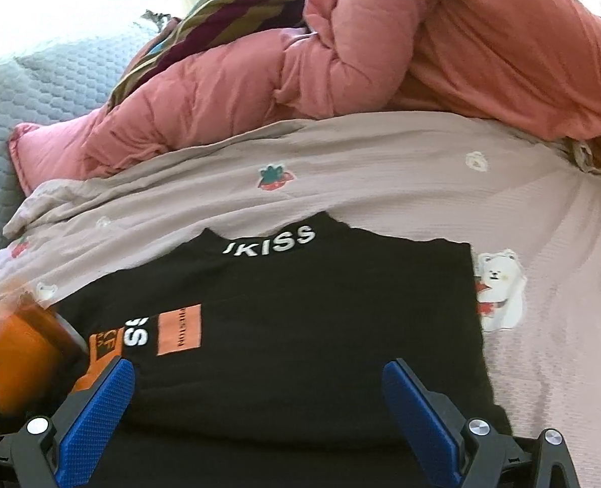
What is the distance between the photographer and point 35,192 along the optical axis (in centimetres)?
53.6

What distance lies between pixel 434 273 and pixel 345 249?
0.280 ft

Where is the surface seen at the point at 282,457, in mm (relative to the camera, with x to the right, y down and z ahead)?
(-7, 126, 152)

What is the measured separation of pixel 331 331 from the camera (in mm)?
219

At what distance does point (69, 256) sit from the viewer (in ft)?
1.298

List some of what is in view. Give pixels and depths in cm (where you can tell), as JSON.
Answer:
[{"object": "rumpled pink duvet", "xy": [412, 46], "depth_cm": 38.9}, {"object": "pale pink bedsheet", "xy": [563, 297]}, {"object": "striped cloth", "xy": [221, 10]}, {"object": "black T-shirt", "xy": [286, 347], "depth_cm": 21.3}]

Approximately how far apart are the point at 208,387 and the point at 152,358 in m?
0.072

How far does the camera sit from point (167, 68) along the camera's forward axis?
52.0 cm

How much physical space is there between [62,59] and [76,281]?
103.8 cm

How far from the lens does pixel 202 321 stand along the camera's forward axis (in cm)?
24.7

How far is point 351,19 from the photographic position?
0.372m

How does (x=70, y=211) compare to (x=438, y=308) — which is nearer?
(x=438, y=308)

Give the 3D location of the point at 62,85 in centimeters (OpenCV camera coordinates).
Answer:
(-80.9, -60.7, 74.9)

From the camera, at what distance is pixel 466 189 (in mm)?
327

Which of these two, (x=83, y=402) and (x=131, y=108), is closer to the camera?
(x=83, y=402)

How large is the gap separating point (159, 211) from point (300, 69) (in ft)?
1.027

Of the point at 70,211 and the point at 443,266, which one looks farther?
the point at 70,211

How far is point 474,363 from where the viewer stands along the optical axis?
0.173 meters
